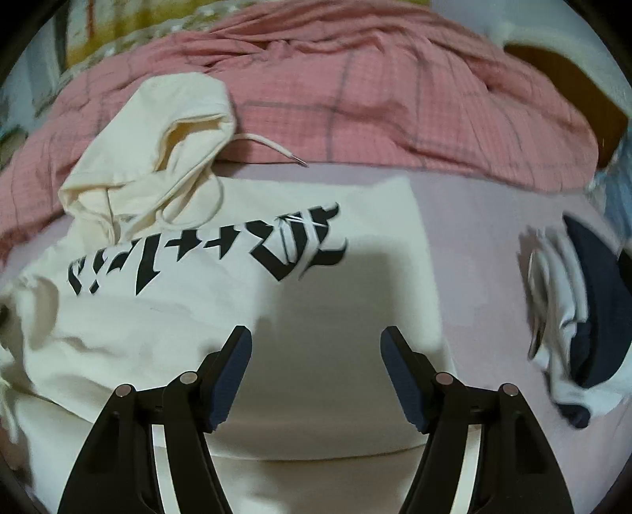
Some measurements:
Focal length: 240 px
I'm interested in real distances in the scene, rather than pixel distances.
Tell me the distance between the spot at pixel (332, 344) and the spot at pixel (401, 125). 25.3 centimeters
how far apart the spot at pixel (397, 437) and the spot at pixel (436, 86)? 36.1 centimeters
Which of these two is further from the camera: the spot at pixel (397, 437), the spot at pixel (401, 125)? The spot at pixel (401, 125)
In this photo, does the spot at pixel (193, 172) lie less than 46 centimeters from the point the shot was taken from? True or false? True
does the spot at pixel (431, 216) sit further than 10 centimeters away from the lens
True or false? True
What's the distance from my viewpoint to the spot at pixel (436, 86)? 21.6 centimeters
